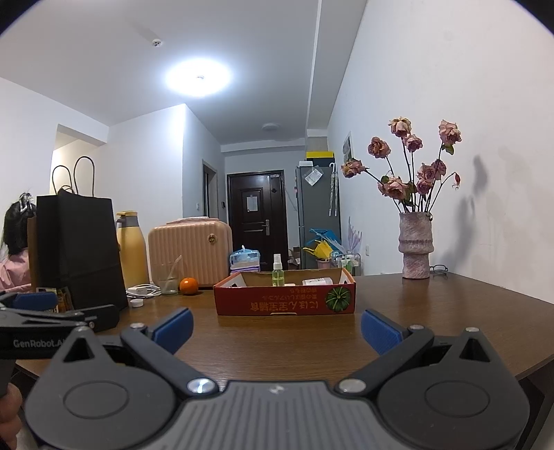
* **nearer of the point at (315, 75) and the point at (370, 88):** the point at (370, 88)
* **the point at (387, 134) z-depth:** 1.4 m
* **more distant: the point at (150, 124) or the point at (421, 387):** the point at (150, 124)
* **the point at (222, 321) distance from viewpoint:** 0.6 m
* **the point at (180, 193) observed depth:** 3.0 m
